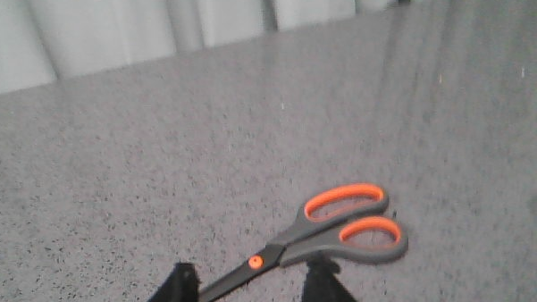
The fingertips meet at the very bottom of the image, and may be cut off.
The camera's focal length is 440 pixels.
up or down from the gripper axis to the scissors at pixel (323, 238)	Down
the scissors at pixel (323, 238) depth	32 centimeters
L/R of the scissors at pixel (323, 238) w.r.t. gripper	Right
